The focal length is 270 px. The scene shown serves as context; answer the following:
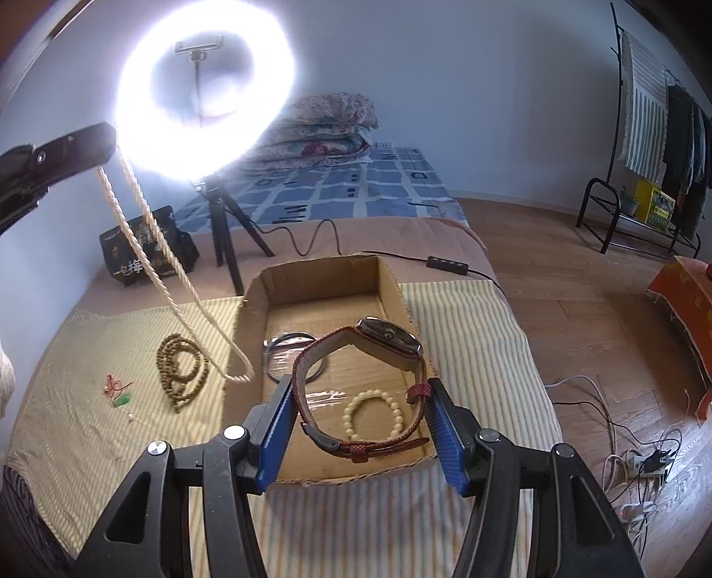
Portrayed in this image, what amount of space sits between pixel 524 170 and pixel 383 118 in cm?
94.5

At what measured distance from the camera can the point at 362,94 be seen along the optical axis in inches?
45.94

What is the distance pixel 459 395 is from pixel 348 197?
0.639 meters

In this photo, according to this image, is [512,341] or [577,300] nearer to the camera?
[512,341]

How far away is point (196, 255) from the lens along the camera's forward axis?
51.4 centimetres

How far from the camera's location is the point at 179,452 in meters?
0.067

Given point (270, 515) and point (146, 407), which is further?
point (146, 407)

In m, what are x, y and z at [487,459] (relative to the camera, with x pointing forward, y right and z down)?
(0.067, 0.039, 0.045)

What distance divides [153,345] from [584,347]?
1.103 metres

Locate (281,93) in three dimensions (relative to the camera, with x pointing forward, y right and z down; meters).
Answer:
(0.265, -0.100, -0.282)

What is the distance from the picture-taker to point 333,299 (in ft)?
1.234

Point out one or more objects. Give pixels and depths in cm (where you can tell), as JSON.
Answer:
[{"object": "green pendant", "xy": [118, 391]}, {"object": "cream bead bracelet", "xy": [374, 411]}, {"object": "long cream bead necklace", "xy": [162, 244]}, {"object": "clear round bangle", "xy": [289, 356]}, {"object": "cardboard box", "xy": [392, 285], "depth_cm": 31.5}, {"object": "lit ring light", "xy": [200, 85]}]

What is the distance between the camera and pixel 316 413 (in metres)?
0.254

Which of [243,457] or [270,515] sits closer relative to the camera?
[243,457]

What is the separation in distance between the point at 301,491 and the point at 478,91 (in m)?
1.799

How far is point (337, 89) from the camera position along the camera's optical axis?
1145 mm

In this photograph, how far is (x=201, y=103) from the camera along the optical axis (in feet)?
0.828

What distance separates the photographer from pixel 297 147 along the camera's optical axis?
987 millimetres
